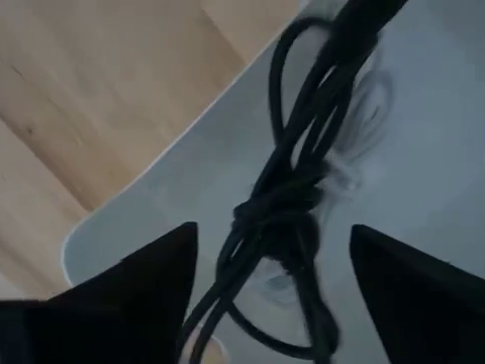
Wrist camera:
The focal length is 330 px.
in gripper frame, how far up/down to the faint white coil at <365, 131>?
2.1 centimetres up
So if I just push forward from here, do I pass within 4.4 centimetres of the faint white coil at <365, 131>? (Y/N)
N
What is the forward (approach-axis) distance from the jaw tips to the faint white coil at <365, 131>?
8.4 centimetres
